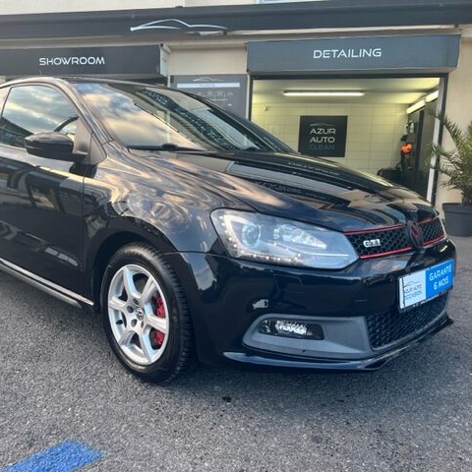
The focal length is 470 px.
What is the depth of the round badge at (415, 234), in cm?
190.3
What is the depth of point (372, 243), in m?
1.692
